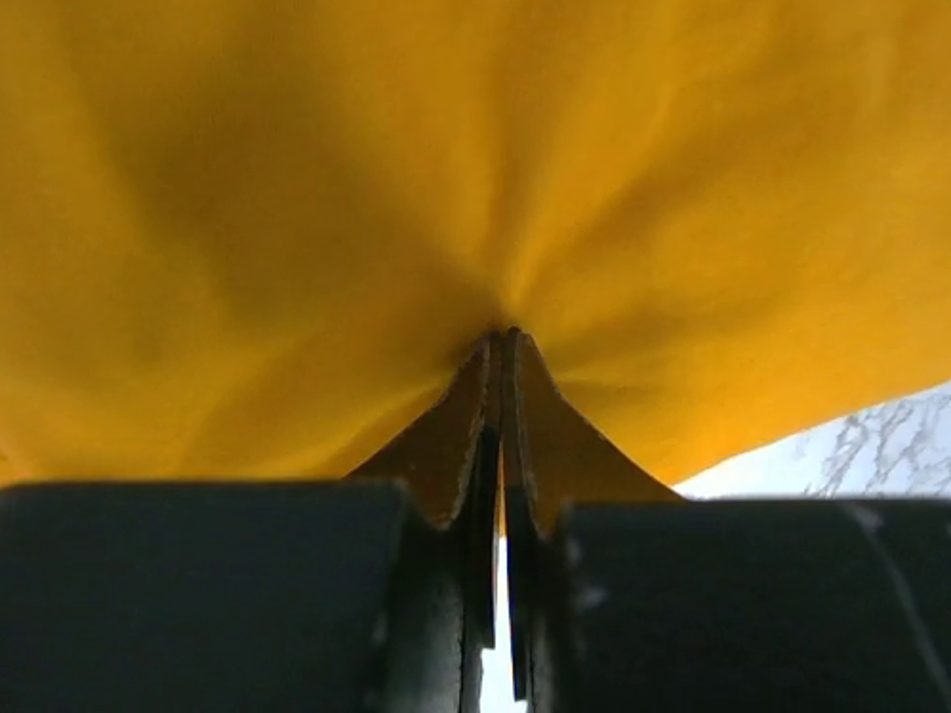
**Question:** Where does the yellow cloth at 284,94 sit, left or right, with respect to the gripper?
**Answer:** left

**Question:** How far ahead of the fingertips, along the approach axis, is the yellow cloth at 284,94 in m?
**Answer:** 0.026 m

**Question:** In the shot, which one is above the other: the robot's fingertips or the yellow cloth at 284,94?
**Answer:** the yellow cloth at 284,94

